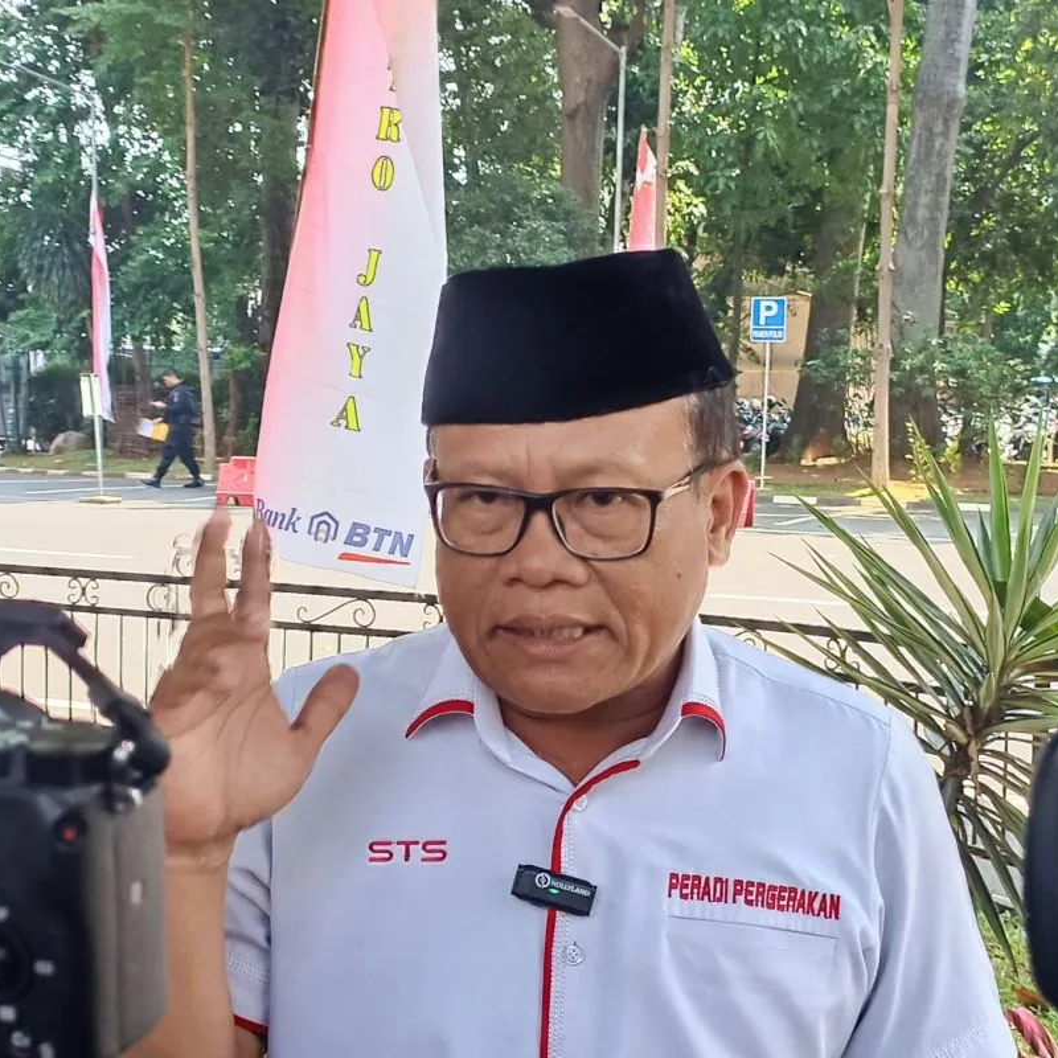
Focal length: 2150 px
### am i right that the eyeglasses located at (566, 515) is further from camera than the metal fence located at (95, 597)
no

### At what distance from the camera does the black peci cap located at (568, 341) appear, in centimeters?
roughly 127.2 centimeters

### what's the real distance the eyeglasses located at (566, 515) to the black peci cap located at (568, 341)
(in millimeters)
roughly 102 millimeters

